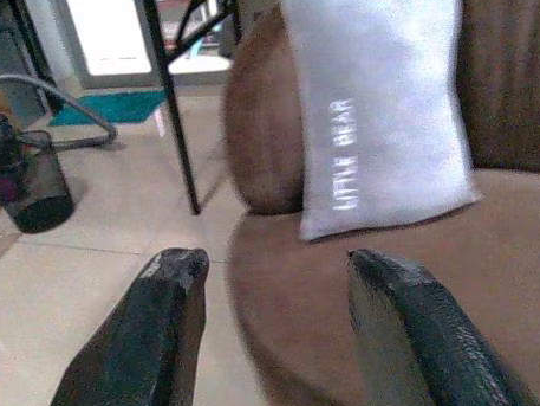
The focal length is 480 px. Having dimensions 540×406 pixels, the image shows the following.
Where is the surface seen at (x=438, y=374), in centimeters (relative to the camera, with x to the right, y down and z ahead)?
(2.2, 2.2, 6.3)

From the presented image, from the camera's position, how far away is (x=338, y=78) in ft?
2.085

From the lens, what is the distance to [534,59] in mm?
739

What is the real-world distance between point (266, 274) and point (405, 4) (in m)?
0.394

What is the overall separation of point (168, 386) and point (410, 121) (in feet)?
2.030

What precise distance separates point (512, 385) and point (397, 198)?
1.987 feet

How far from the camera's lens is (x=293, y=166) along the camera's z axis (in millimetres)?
708

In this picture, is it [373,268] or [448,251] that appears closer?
[373,268]

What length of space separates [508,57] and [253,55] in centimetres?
38.3

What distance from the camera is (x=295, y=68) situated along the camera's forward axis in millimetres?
674

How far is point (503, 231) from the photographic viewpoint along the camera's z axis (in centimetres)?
65.6

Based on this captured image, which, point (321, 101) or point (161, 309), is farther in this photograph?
point (321, 101)

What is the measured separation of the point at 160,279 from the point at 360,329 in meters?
0.045

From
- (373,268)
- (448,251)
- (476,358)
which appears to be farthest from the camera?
(448,251)

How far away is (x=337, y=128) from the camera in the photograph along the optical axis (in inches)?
25.34

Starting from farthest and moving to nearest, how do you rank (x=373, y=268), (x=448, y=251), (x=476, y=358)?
(x=448, y=251) > (x=373, y=268) > (x=476, y=358)

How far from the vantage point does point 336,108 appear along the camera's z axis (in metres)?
0.641

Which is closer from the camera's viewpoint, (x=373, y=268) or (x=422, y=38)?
(x=373, y=268)

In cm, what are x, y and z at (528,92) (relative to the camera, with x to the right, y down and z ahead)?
(38.8, -16.4, 75.2)

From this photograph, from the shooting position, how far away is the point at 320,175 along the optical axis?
2.167 ft

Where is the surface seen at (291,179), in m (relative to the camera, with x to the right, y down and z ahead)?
(0.031, -0.034, 0.718)

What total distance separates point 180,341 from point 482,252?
0.622 meters

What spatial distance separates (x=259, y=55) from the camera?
2.341 ft
